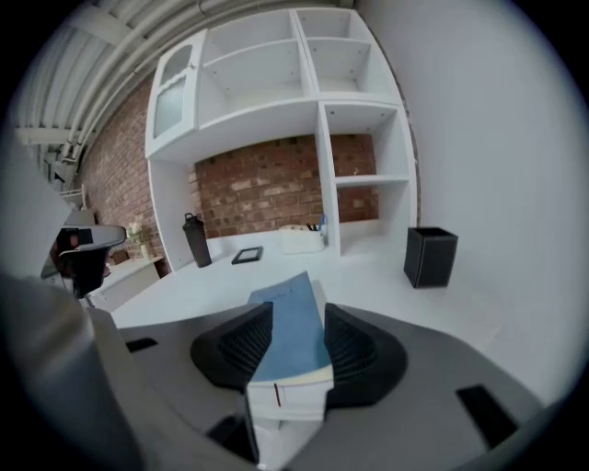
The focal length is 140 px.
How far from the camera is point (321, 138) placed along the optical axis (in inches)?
15.30

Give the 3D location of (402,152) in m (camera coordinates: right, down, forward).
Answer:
(0.351, -0.279, 0.355)

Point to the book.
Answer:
(287, 346)

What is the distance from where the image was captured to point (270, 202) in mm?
691

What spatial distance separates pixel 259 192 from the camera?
680 millimetres

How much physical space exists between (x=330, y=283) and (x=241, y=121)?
22.40 inches

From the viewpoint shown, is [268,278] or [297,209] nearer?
[268,278]

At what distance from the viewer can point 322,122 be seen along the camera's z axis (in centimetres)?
33.1

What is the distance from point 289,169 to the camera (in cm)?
64.4

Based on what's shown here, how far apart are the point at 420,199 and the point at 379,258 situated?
0.595 metres

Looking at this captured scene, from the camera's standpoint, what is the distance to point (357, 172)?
2.072 ft

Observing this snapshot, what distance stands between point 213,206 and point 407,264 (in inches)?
35.11

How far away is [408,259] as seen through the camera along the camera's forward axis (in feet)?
0.935

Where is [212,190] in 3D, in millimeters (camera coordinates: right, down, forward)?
(-478, -252, 688)

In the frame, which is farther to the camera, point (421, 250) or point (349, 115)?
point (349, 115)

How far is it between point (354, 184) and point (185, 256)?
2.650ft

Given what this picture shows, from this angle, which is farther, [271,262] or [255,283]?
[271,262]

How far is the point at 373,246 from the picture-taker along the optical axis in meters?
0.497
